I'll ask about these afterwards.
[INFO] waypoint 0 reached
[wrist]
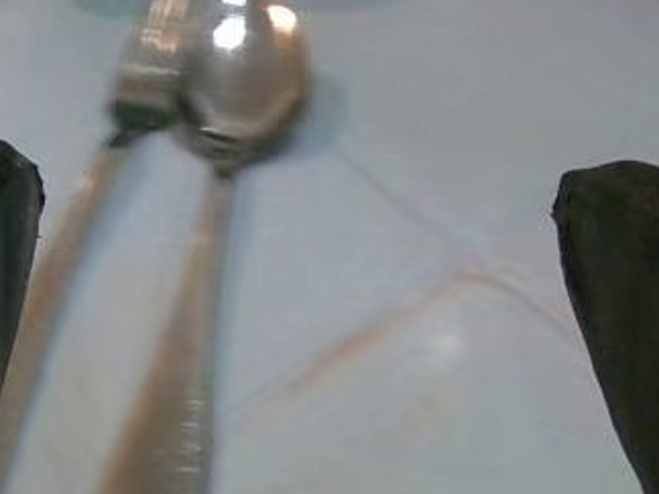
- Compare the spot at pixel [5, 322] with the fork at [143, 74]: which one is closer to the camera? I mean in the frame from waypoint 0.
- The spot at pixel [5, 322].
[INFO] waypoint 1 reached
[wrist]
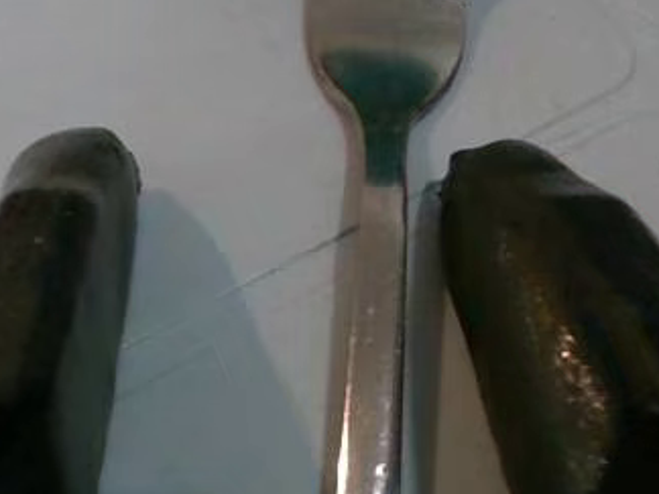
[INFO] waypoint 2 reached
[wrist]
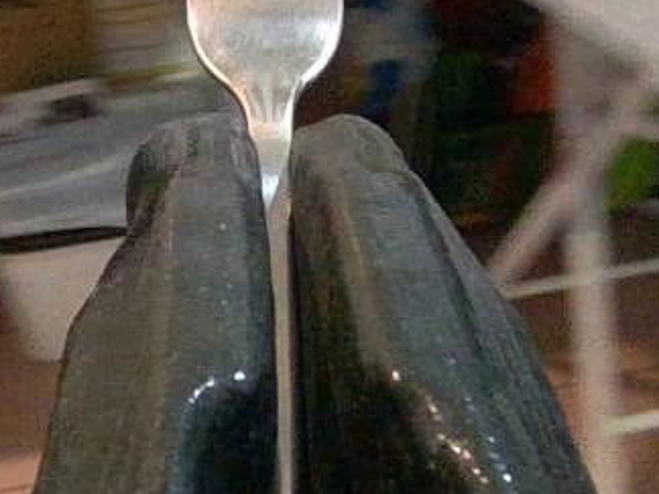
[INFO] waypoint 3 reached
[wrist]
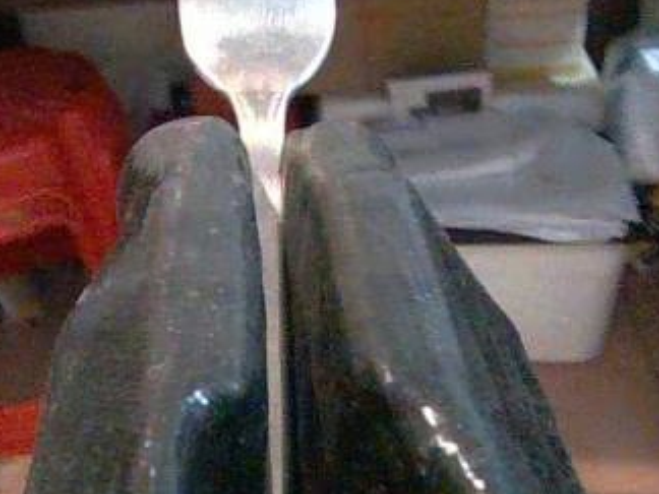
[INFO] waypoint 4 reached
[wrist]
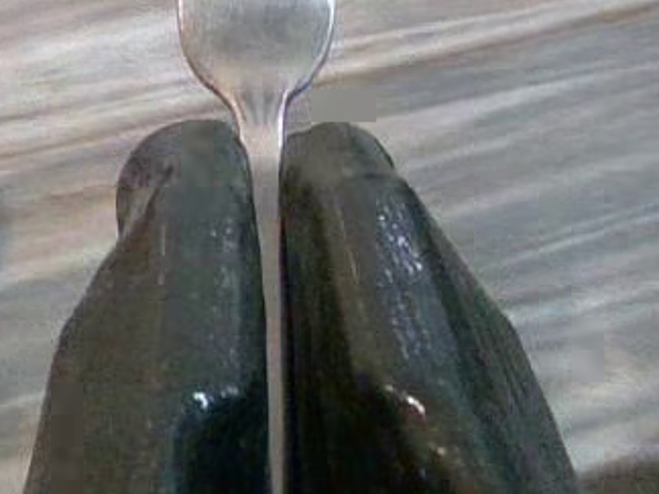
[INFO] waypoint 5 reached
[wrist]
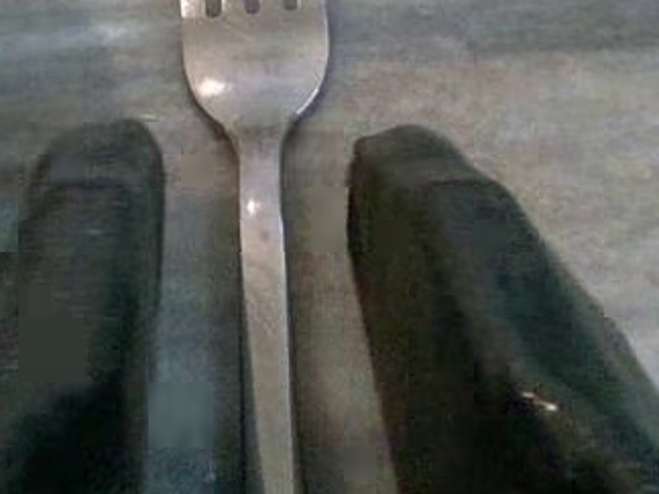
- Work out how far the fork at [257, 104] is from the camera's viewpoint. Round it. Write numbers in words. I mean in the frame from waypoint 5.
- Twelve centimetres.
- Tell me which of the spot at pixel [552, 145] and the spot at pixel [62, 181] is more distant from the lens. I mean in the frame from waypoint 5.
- The spot at pixel [552, 145].
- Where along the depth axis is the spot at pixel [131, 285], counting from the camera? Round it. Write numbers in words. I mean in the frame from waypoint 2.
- Seven centimetres.
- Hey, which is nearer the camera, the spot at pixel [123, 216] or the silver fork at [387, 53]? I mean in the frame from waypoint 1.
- The spot at pixel [123, 216].
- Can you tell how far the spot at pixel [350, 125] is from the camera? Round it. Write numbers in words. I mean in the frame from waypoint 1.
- Twelve centimetres.
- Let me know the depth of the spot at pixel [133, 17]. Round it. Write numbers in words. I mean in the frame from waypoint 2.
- One hundred thirteen centimetres.
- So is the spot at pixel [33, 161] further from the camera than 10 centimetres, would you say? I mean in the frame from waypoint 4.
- Yes.
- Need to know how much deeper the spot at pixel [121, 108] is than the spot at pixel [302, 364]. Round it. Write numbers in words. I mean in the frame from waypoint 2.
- One hundred six centimetres.
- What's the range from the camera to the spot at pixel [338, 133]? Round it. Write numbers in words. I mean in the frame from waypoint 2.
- Ten centimetres.
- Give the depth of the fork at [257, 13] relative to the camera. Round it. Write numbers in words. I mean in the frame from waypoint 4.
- Twelve centimetres.
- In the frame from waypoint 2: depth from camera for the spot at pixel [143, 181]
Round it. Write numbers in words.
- Nine centimetres.
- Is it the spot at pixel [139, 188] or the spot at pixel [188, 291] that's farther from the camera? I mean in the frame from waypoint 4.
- The spot at pixel [139, 188].
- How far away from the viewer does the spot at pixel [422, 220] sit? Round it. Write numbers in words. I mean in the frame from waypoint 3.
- Eight centimetres.
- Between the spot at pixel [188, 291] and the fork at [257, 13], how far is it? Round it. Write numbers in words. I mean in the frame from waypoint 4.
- Seven centimetres.
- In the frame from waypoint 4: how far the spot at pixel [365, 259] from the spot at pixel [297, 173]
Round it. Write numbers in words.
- Two centimetres.
